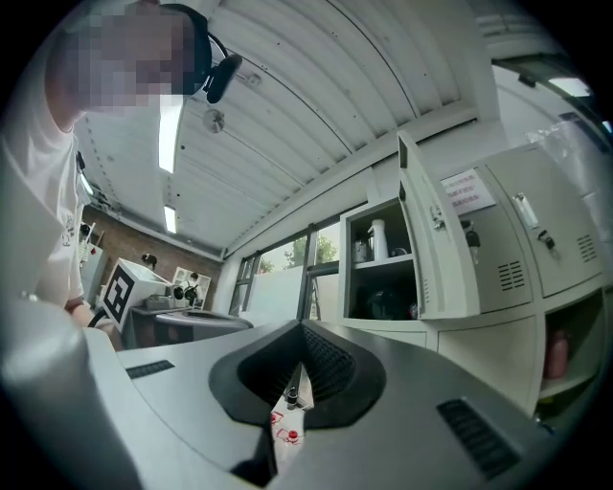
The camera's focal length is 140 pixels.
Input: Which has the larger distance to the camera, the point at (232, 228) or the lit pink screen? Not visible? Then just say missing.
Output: missing
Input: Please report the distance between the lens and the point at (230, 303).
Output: It's about 3.42m away.
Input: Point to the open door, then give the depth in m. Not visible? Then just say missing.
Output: (436, 240), 0.22m
